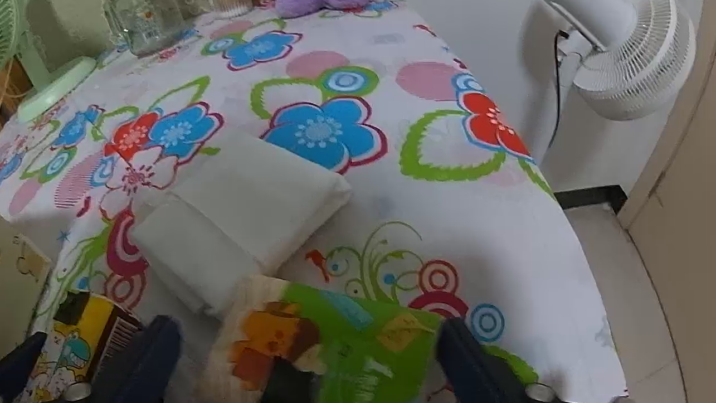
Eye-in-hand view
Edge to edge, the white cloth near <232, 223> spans 8.6cm.
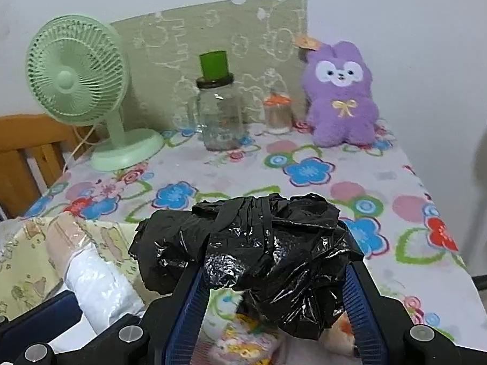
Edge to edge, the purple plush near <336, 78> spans 11.9cm.
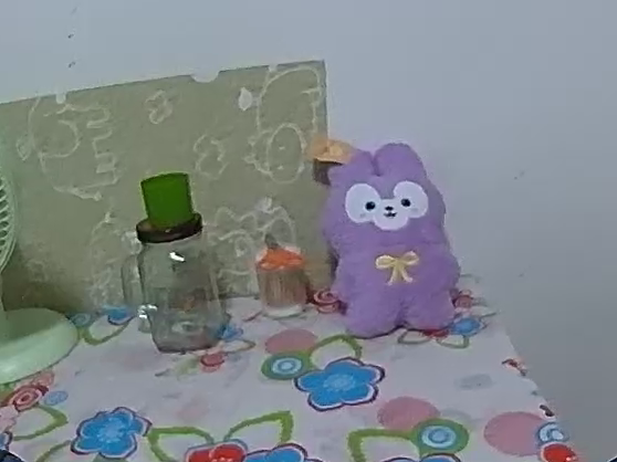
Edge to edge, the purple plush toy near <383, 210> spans 12.2cm.
